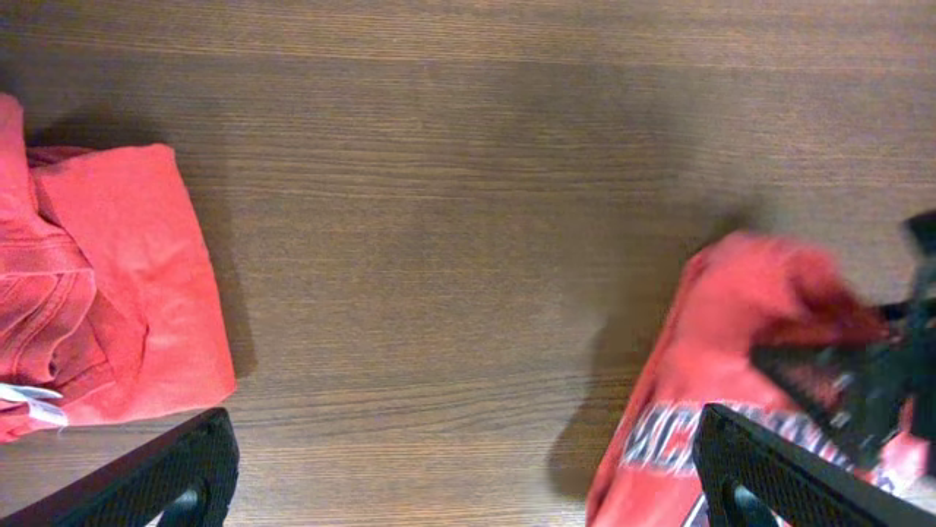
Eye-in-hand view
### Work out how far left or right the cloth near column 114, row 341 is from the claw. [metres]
left by 0.231

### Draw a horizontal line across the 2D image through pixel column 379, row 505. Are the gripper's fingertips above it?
yes

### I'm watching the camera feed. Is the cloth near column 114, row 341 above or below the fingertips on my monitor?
above

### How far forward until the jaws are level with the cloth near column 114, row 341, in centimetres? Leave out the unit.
18.2

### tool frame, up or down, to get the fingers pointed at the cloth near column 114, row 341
down

